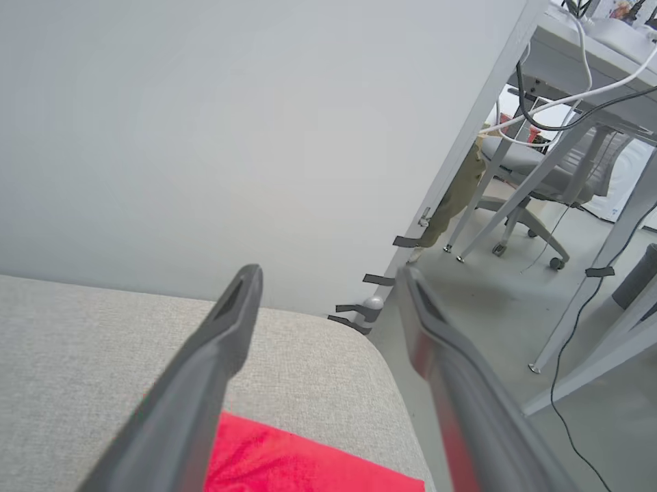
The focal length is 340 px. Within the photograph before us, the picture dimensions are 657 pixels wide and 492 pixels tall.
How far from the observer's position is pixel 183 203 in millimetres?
499

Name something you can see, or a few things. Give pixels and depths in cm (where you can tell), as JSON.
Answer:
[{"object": "office chair", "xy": [556, 182]}, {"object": "pale wall", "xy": [154, 137], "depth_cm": 44.0}]

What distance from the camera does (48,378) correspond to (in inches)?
9.51

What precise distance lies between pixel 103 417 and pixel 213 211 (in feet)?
1.091

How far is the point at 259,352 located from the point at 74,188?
14.59 inches

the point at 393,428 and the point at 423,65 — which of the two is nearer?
the point at 393,428

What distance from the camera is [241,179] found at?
1.609 feet

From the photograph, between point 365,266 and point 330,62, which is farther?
point 365,266

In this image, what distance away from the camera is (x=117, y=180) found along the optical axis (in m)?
0.465

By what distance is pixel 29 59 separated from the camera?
1.206ft

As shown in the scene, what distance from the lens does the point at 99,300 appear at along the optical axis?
326 mm

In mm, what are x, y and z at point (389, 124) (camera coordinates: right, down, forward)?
(85, -170, 474)

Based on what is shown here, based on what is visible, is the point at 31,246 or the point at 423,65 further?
the point at 31,246

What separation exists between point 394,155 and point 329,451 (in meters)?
0.394

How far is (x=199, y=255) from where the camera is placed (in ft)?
1.824

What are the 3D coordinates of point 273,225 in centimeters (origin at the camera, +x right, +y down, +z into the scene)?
(-9.0, -3.4, 54.4)

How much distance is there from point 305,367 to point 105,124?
0.397 m

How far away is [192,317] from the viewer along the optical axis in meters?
0.352
